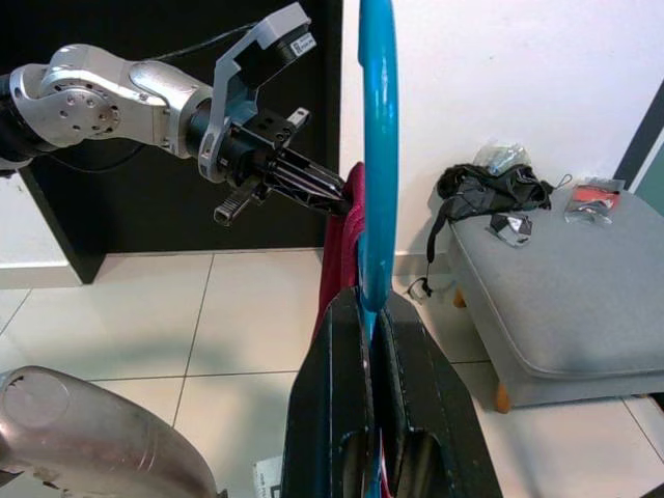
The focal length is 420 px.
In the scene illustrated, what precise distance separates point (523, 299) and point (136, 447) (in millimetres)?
770

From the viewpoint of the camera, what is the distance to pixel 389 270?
0.076 meters

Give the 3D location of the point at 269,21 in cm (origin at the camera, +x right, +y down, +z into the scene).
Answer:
(-3.9, -14.0, 26.4)

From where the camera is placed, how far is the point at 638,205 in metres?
1.120

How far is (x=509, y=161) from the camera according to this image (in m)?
1.093

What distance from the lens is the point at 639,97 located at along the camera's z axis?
109.6 cm

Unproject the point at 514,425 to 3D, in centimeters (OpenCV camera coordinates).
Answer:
(45.7, 45.6, 103.9)

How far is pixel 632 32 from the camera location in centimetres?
100.0

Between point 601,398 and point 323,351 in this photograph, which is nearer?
point 323,351

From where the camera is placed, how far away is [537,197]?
107.3cm

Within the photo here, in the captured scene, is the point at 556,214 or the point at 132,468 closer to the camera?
the point at 132,468

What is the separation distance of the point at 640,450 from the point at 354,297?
1277 millimetres

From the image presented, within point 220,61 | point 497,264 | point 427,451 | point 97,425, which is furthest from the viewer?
point 497,264

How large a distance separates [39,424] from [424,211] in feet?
3.617

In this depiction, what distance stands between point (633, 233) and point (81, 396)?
1181 mm

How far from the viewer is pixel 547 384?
85.1cm

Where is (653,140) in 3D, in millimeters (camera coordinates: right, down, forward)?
(905, -287, 1171)

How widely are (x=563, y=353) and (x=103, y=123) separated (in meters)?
0.844

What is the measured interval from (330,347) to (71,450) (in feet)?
1.243

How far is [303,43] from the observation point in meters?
0.283

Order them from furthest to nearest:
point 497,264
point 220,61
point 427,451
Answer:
1. point 497,264
2. point 220,61
3. point 427,451

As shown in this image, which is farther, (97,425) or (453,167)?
(453,167)

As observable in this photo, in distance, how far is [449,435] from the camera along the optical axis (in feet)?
0.211
